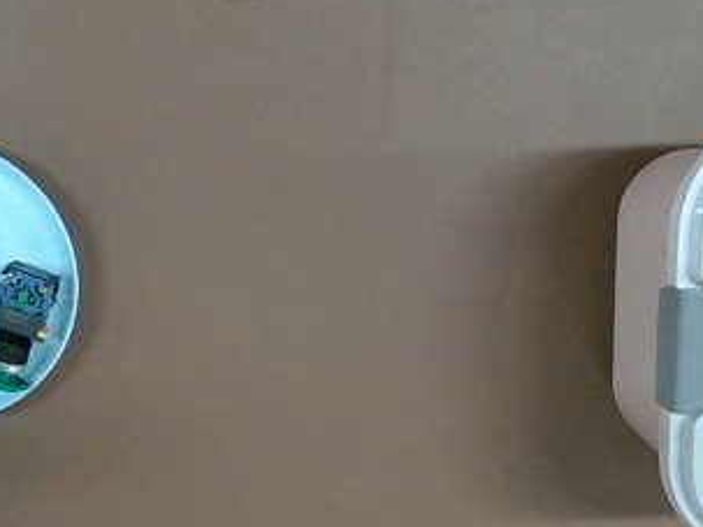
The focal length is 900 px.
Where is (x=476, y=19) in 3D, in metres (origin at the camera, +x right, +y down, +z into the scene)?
(0.079, -0.155, 0.586)

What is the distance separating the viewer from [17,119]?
0.558 meters

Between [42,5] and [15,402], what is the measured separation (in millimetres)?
253

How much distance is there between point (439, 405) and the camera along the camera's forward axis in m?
0.620

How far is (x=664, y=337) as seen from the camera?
473mm

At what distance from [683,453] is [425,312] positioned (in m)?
0.190

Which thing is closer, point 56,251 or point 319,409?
point 56,251

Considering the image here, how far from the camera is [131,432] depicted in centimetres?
59.5

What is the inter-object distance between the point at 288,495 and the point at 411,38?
31.6 centimetres

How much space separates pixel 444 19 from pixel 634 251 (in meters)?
0.187

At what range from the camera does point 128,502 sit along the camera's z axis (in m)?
0.601

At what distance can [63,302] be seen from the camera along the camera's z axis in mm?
563

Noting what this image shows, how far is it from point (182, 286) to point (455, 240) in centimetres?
18.3

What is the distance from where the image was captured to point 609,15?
1.959 ft

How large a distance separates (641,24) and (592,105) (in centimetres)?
5.9

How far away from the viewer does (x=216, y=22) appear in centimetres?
56.6

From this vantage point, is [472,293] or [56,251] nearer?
[56,251]

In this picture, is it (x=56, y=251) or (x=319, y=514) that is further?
(x=319, y=514)

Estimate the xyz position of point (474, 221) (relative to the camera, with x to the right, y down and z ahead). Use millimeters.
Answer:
(80, -27, 605)

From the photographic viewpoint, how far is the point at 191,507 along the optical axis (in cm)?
60.7

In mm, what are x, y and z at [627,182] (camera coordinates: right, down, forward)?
(180, -53, 614)
